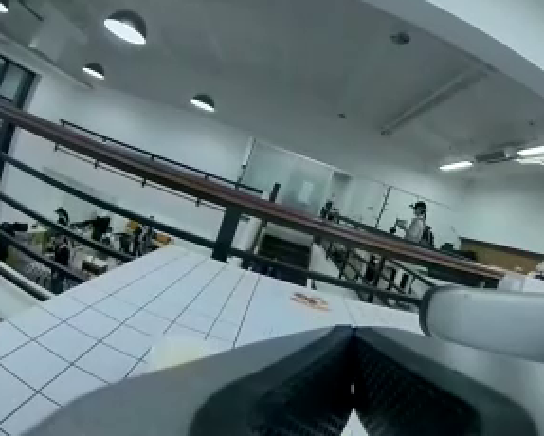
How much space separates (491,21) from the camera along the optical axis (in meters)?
0.855

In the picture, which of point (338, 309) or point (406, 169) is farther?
point (406, 169)

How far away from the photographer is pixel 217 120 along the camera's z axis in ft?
14.958

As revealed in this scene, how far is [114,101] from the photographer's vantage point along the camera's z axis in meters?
4.521

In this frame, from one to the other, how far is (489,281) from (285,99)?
403.4 cm

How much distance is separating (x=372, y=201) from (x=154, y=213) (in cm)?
372.2

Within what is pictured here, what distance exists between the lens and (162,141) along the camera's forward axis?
4588 millimetres

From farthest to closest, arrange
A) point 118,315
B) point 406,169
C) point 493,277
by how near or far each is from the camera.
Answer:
point 406,169
point 493,277
point 118,315

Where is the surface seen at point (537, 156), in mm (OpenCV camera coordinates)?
(3488, -770, 2698)

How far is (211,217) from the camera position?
503.8 centimetres

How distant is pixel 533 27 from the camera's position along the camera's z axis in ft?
2.754

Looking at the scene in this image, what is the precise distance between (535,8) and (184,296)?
1940mm

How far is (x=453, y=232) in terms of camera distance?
4.397 meters

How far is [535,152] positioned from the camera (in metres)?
2.652

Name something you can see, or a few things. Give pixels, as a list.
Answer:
- cup (182,351)

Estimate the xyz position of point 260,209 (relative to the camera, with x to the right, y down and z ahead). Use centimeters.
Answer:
(-4.2, -3.1, 105.7)

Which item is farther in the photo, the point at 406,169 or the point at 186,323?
the point at 406,169

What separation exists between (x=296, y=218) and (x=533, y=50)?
4.637 feet
